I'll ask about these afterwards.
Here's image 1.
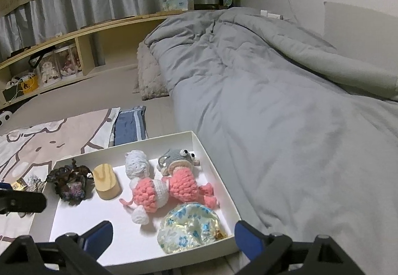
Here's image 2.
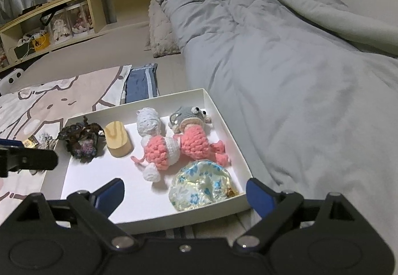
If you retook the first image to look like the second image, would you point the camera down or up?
down

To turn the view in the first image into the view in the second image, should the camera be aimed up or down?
down

